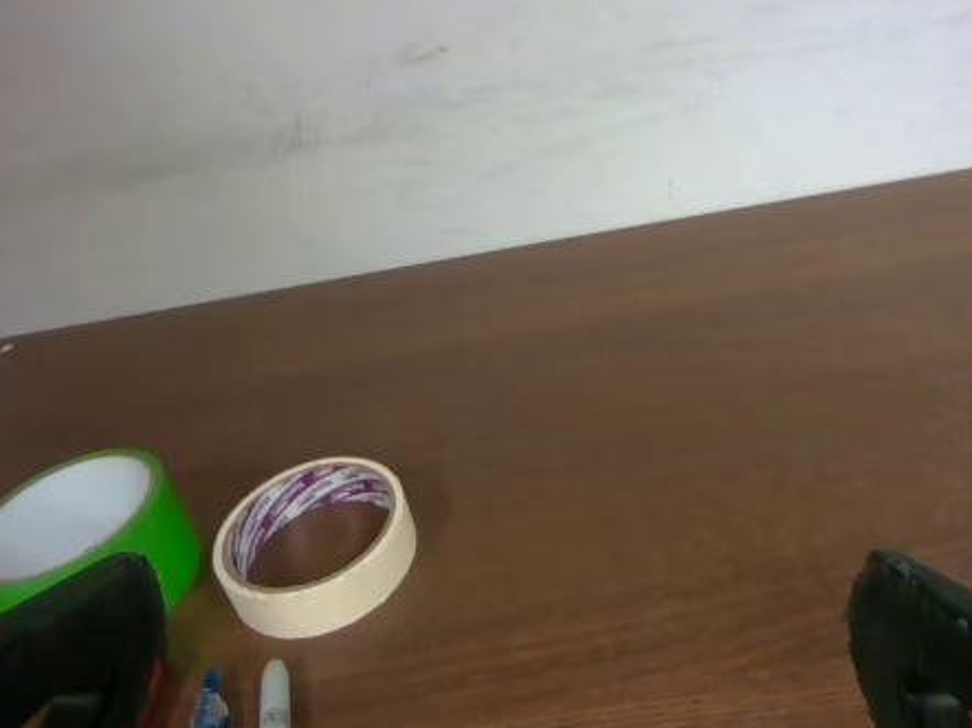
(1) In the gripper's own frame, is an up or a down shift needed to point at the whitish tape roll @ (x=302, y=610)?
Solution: In the gripper's own frame, the vertical direction toward the whitish tape roll @ (x=302, y=610) is down.
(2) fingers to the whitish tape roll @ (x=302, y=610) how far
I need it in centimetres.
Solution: The whitish tape roll @ (x=302, y=610) is 23.5 cm away.
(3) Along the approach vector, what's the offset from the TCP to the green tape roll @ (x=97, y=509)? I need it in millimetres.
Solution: It's 213 mm.
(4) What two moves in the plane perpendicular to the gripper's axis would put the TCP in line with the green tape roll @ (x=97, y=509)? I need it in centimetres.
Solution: To center the green tape roll @ (x=97, y=509) on the tool axis, the gripper moves 21.1 cm to the left and 16.6 cm down.
